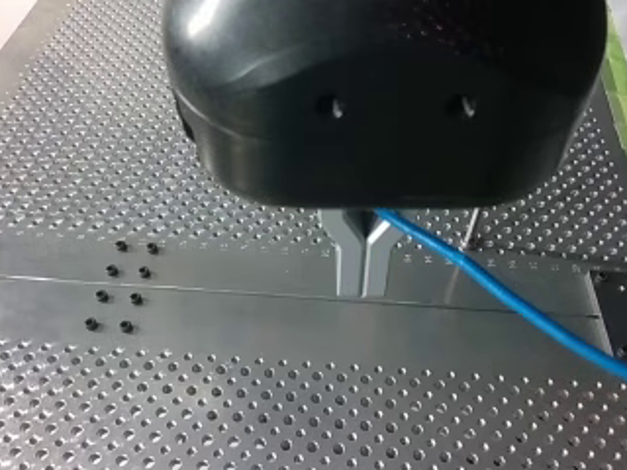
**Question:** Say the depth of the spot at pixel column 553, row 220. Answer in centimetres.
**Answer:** 61.1 centimetres

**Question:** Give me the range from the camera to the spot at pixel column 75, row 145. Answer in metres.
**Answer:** 0.679 metres

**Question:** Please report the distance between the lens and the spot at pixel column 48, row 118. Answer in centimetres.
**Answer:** 71.1 centimetres

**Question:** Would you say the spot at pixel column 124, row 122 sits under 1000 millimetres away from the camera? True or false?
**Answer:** true

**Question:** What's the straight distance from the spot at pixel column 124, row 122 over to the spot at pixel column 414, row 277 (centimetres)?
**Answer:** 39.1 centimetres

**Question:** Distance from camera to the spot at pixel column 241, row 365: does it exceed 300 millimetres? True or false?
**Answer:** true

